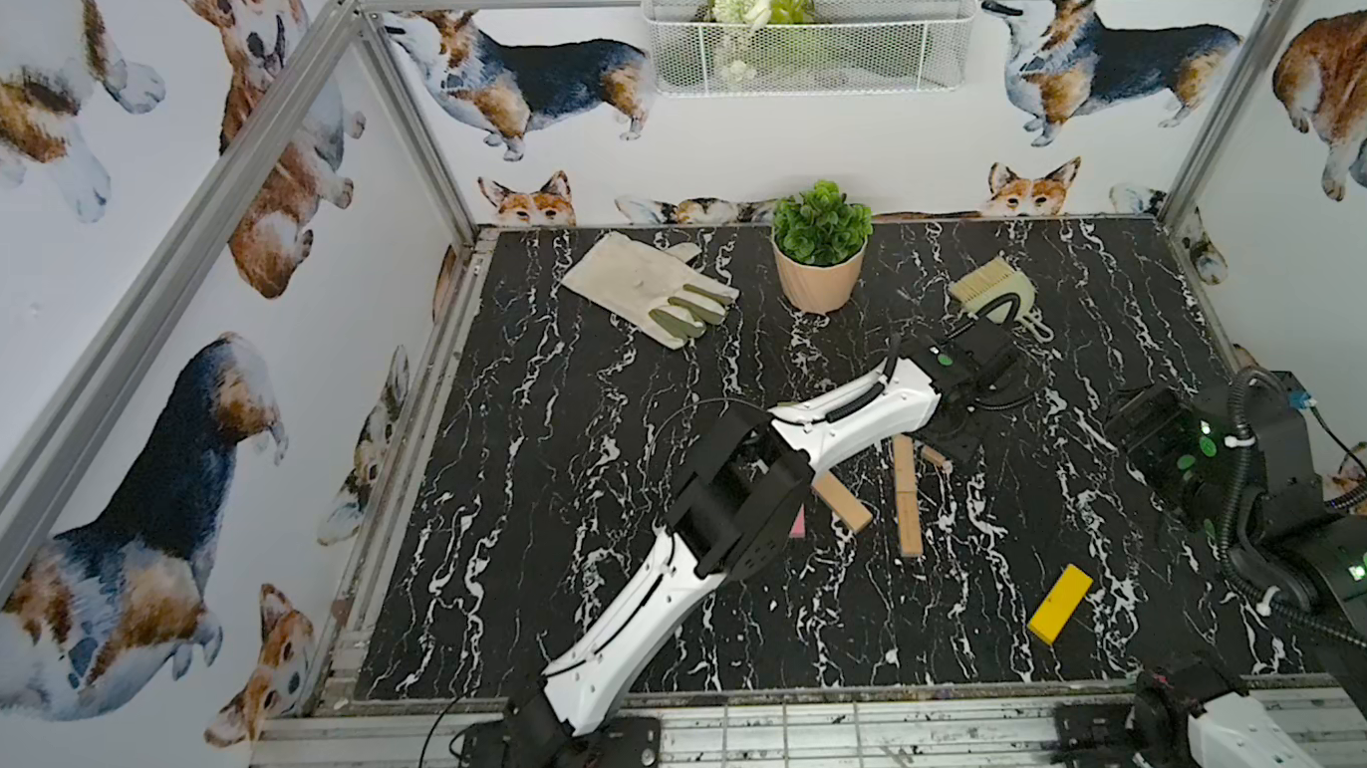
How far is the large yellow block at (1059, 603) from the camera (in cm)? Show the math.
Physical size ≈ 9.4 cm
Endpoints: (1035, 636), (1083, 570)
Size in pixels = √((1083 − 1035)² + (636 − 570)²) = 82 px
Focal length ≈ 740 px
Depth = focal length × physical size / size in pixels = 740 × 9.4 / 82 = 84.8 cm
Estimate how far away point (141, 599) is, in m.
0.628
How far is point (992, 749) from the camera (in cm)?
77.0
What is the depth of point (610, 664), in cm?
63.3
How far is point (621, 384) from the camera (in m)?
1.042
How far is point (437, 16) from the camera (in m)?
0.984
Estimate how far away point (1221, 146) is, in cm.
112.8
